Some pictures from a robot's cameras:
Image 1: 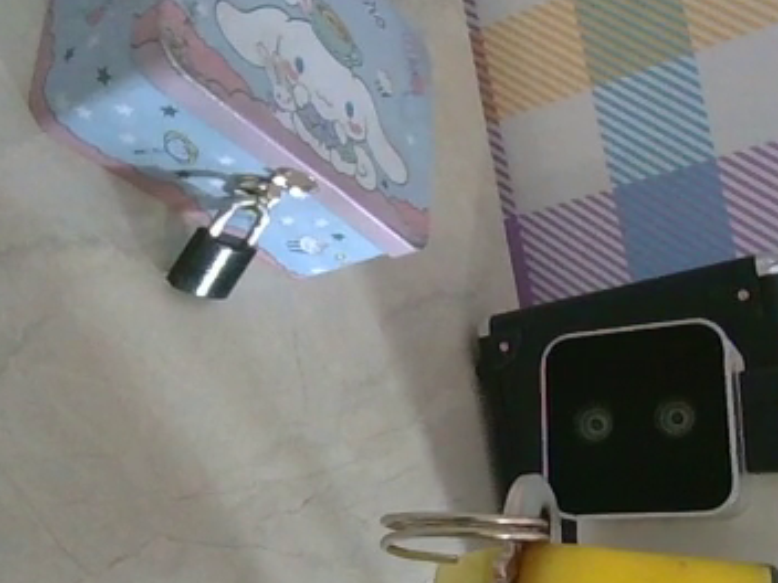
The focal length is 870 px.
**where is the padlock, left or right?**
Left.

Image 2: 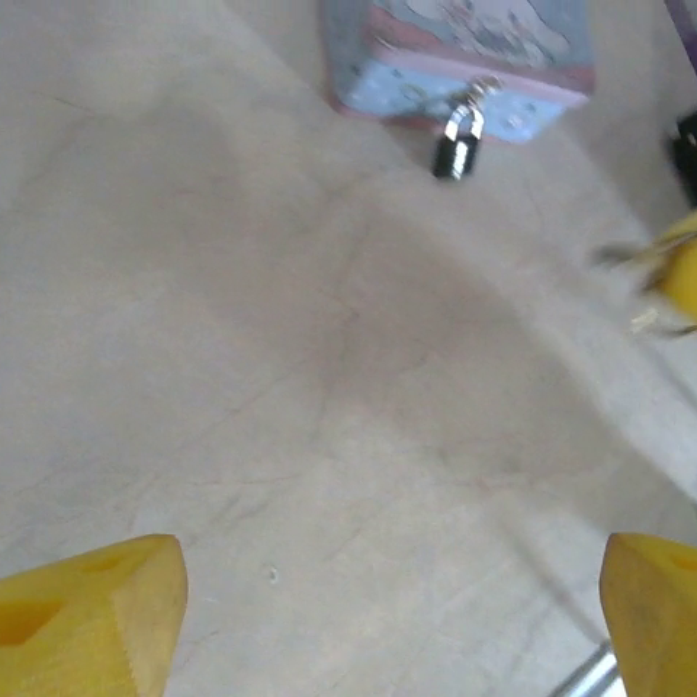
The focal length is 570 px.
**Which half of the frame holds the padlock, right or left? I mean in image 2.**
Right.

